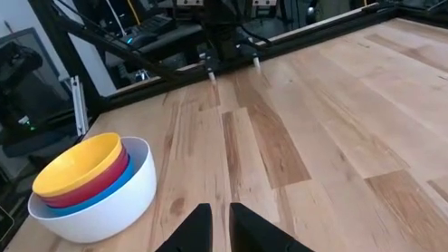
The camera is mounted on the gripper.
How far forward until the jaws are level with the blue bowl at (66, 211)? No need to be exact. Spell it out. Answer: One hundred eighty-three millimetres
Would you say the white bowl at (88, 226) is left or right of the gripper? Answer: Left
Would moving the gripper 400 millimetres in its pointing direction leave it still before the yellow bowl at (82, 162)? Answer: No
